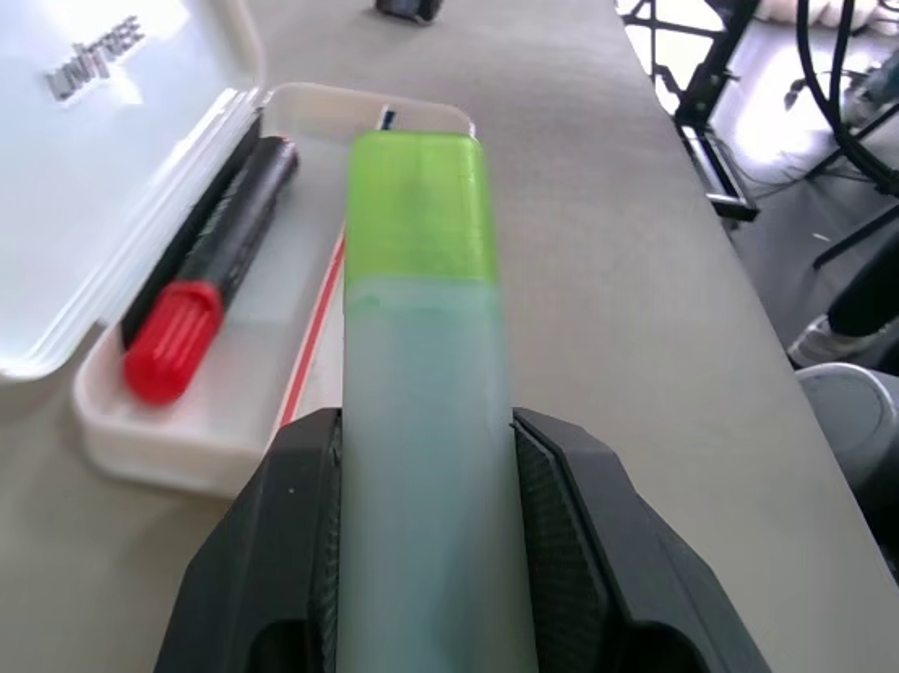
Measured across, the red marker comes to 16 millimetres.
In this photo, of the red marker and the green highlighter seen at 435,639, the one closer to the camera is the green highlighter.
